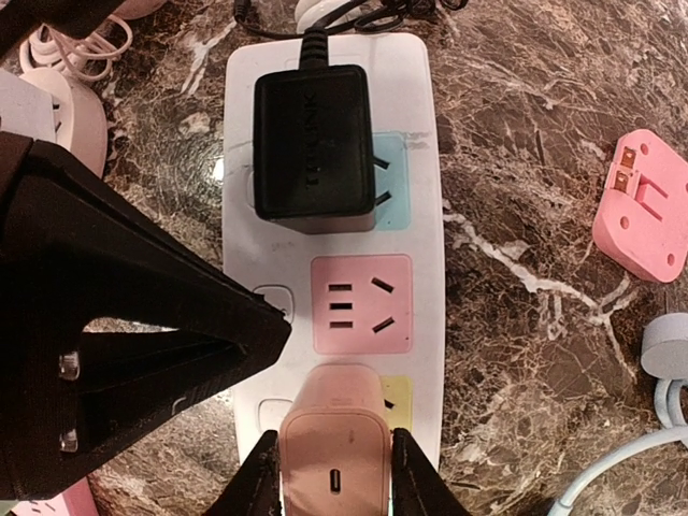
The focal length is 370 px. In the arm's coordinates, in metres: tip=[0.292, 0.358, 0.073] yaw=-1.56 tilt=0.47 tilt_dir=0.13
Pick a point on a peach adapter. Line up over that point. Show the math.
Peach adapter: pixel (335, 438)
Going straight down, the gripper lands at: (335, 445)
Gap right in the image ~ 0.001 m
Gap up in the image ~ 0.008 m
Image right, in the arm's axes = (cos(yaw), sin(yaw)) = (cos(-1.56), sin(-1.56)) = (0.011, -1.000)
Image up, in the arm's axes = (-sin(yaw), cos(yaw)) = (1.000, 0.011)
Move = gap right * image right + gap up * image up = 0.001 * (0.011, -1.000) + 0.008 * (1.000, 0.011) = (0.008, -0.001) m
Target = tip + move = (0.292, 0.358) + (0.008, -0.001) = (0.300, 0.357) m
Distance to move = sqrt(0.008**2 + (-0.001)**2) = 0.008 m
Already lined up (within 0.02 m)? 0.008 < 0.02, so yes
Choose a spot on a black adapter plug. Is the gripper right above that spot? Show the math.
Black adapter plug: pixel (314, 166)
Going straight down, the gripper lands at: (335, 445)
Gap right in the image ~ -0.002 m
Gap up in the image ~ 0.071 m
Image right, in the arm's axes = (cos(yaw), sin(yaw)) = (cos(-1.56), sin(-1.56)) = (0.011, -1.000)
Image up, in the arm's axes = (-sin(yaw), cos(yaw)) = (1.000, 0.011)
Move = gap right * image right + gap up * image up = -0.002 * (0.011, -1.000) + 0.071 * (1.000, 0.011) = (0.071, 0.003) m
Target = tip + move = (0.292, 0.358) + (0.071, 0.003) = (0.363, 0.361) m
Distance to move = sqrt(0.071**2 + 0.003**2) = 0.071 m
Lined up (within 0.02 m)? 0.071 >= 0.02, so no
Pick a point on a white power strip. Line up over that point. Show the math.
White power strip: pixel (269, 257)
Going straight down, the gripper lands at: (335, 445)
Gap right in the image ~ -0.023 m
Gap up in the image ~ 0.053 m
Image right, in the arm's axes = (cos(yaw), sin(yaw)) = (cos(-1.56), sin(-1.56)) = (0.011, -1.000)
Image up, in the arm's axes = (-sin(yaw), cos(yaw)) = (1.000, 0.011)
Move = gap right * image right + gap up * image up = -0.023 * (0.011, -1.000) + 0.053 * (1.000, 0.011) = (0.053, 0.024) m
Target = tip + move = (0.292, 0.358) + (0.053, 0.024) = (0.345, 0.382) m
Distance to move = sqrt(0.053**2 + 0.024**2) = 0.058 m
Already lined up (within 0.02 m)? 0.058 >= 0.02, so no
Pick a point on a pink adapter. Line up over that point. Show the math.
Pink adapter: pixel (641, 219)
Going straight down, the gripper lands at: (335, 445)
Gap right in the image ~ 0.137 m
Gap up in the image ~ 0.069 m
Image right, in the arm's axes = (cos(yaw), sin(yaw)) = (cos(-1.56), sin(-1.56)) = (0.011, -1.000)
Image up, in the arm's axes = (-sin(yaw), cos(yaw)) = (1.000, 0.011)
Move = gap right * image right + gap up * image up = 0.137 * (0.011, -1.000) + 0.069 * (1.000, 0.011) = (0.071, -0.136) m
Target = tip + move = (0.292, 0.358) + (0.071, -0.136) = (0.363, 0.222) m
Distance to move = sqrt(0.071**2 + (-0.136)**2) = 0.153 m
Already lined up (within 0.02 m)? 0.153 >= 0.02, so no
